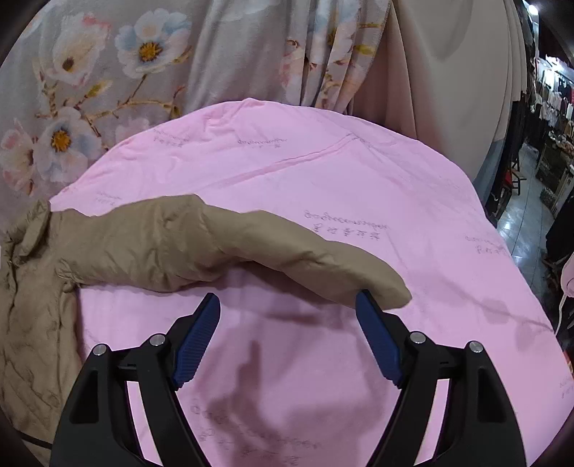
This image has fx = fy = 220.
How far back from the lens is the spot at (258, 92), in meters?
0.449 m
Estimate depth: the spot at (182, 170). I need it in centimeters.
37.9 cm
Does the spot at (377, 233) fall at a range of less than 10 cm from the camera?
no
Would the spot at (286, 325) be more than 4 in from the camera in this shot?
yes
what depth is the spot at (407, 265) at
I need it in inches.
8.4 in
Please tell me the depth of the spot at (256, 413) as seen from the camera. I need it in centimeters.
12.7 cm
